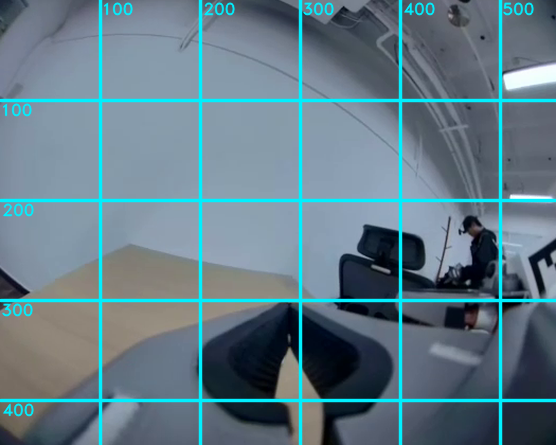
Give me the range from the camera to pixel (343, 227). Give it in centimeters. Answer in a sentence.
Pixel (343, 227) appears at a camera distance of 118.0 cm.

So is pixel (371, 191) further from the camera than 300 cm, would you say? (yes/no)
No.

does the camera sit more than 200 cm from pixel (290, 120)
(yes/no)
No.

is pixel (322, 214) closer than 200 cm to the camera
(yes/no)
Yes.

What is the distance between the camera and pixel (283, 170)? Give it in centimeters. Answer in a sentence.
From where the picture was taken, pixel (283, 170) is about 96.9 cm away.

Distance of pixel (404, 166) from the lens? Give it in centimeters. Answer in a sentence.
Pixel (404, 166) lies at roughly 149.5 cm from the camera.

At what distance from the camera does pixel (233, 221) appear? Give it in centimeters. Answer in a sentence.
From the viewpoint of this photo, pixel (233, 221) is 88.1 cm away.

